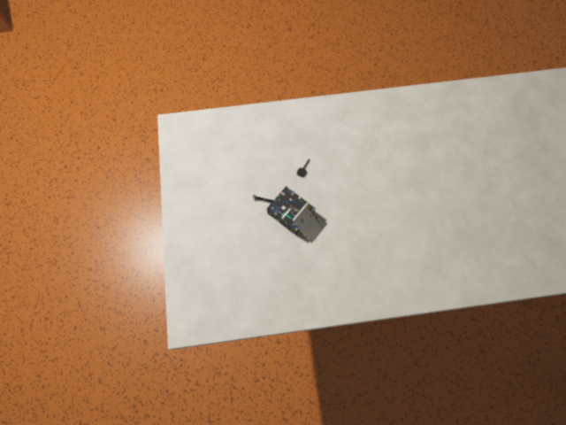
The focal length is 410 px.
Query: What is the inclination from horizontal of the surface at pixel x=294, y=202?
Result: 0 deg
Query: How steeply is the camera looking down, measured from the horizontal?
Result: 71 deg
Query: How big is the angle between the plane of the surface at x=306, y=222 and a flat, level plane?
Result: 49 deg
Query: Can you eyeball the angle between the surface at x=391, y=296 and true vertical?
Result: 90 deg
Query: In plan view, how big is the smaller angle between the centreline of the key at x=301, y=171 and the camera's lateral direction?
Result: 61 deg
